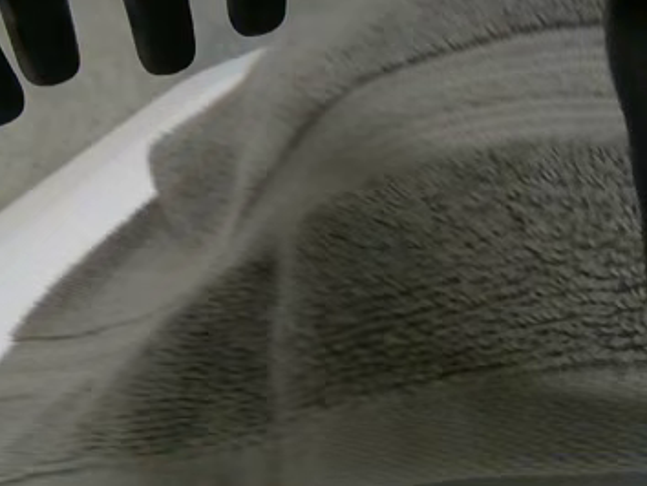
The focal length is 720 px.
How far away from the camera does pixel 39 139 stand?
0.769 metres

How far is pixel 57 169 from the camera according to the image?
780 millimetres

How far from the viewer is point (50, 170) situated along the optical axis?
77.3cm

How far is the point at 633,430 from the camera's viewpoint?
0.137 meters

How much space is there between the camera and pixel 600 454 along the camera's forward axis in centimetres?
13.9

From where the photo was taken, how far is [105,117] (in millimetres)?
834

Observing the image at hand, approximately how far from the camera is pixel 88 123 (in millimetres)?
817

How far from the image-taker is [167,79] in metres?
0.908
